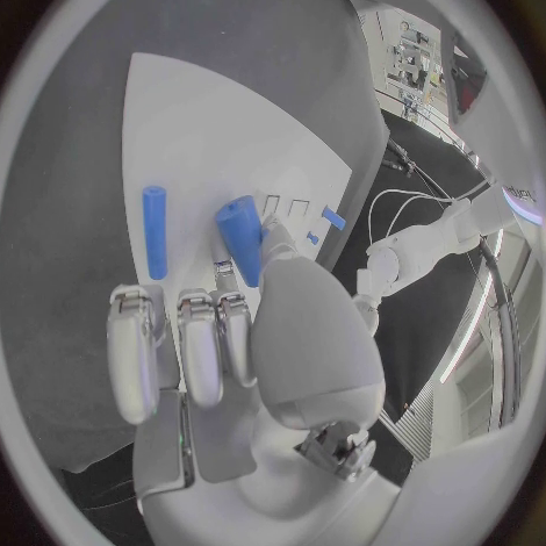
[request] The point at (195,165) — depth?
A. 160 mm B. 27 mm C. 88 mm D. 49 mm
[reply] C.
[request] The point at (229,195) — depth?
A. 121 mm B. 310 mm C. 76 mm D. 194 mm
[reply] A.
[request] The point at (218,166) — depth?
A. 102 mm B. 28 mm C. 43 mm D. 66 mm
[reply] A.
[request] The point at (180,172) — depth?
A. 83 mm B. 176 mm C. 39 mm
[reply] A.
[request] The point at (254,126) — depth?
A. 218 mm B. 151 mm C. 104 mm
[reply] C.
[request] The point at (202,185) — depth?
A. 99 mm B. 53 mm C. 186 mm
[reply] A.
